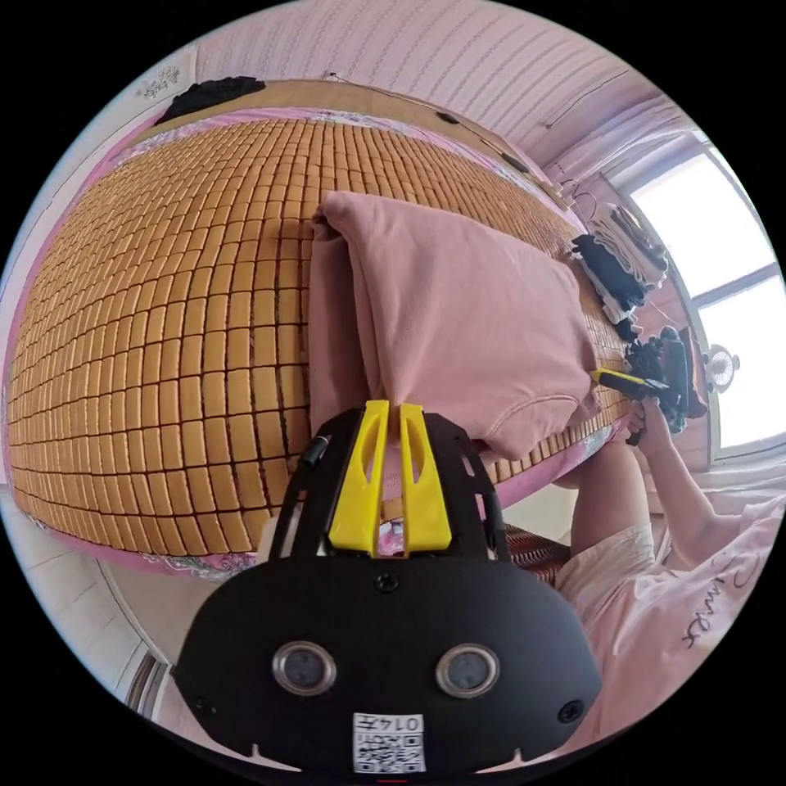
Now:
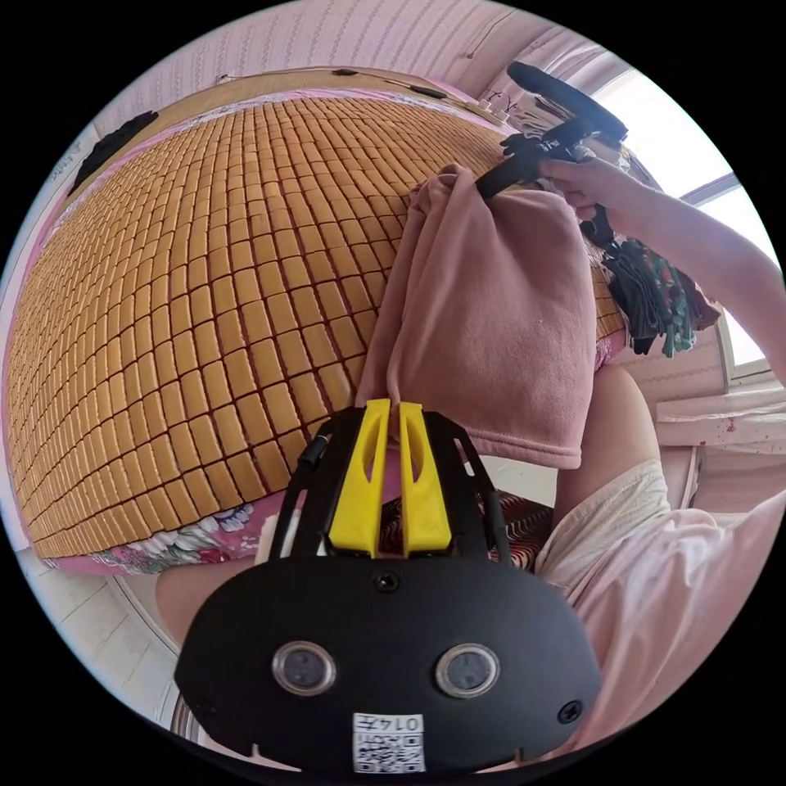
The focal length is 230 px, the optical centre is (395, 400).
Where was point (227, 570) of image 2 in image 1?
hidden
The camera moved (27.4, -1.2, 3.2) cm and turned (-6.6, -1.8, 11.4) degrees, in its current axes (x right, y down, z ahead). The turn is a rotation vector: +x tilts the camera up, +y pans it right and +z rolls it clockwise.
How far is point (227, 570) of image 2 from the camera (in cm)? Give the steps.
In image 1: hidden, so can't triangulate
Depth by eye ≈ 18.3 cm
